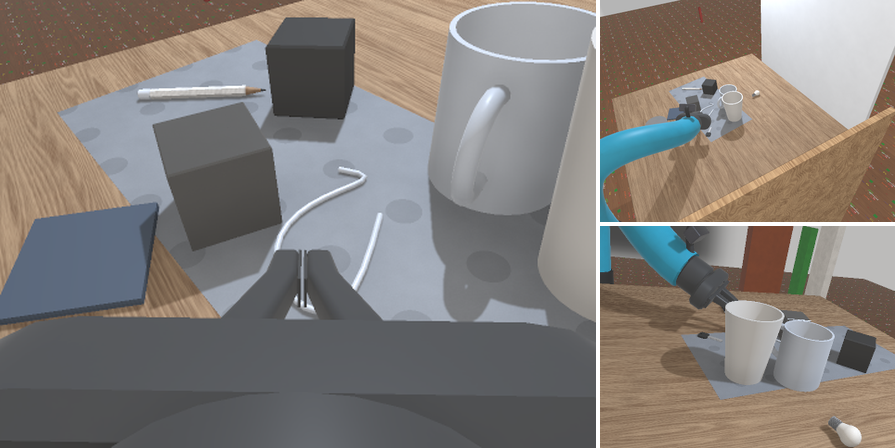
which one closer to camera, the mug located at (525,114) or the pencil located at (197,92)? Reply in plain English.
Between the mug located at (525,114) and the pencil located at (197,92), the lens is nearest to the mug.
quick q: the tile located at (79,265) under 42 cm from the cam? Reply YES or NO.
YES
Tell me how far into the scene the block located at (220,174) sits, measured from the camera. (in cm) Reply in plain English.
The camera is separated from the block located at (220,174) by 21.4 cm.
Which object, the surface at (138,288) or the surface at (144,40), has more distance to the camera? Reply in plain English.
Comparing the surface at (144,40) and the surface at (138,288), the more distant object is the surface at (144,40).
How far back from the lens is the surface at (127,101)? (in cm) Reply in plain English.
Measured from the camera, the surface at (127,101) is 37.4 cm away.
Between the tile located at (79,265) and the pencil located at (197,92), what's the distance? (in cm) Reply in plain English.
The distance of the tile located at (79,265) from the pencil located at (197,92) is about 18.7 cm.
Does the camera see the surface at (486,309) from a shorter distance than the surface at (481,17)? Reply YES or NO.
YES
